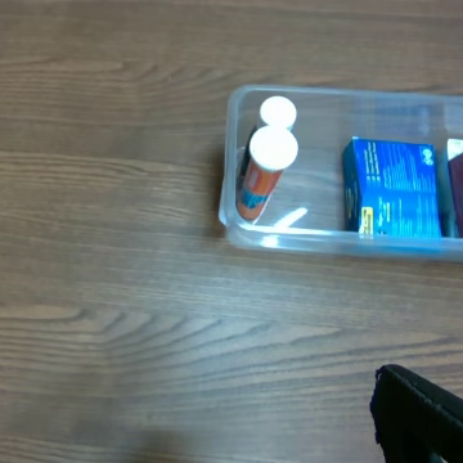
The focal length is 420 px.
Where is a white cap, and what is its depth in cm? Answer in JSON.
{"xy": [272, 147], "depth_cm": 29.9}
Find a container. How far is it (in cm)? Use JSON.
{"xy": [318, 130], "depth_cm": 41.4}
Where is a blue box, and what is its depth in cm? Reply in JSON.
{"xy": [390, 171], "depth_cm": 40.6}
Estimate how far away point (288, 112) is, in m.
0.332
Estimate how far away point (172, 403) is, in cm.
38.5
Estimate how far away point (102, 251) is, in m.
0.421
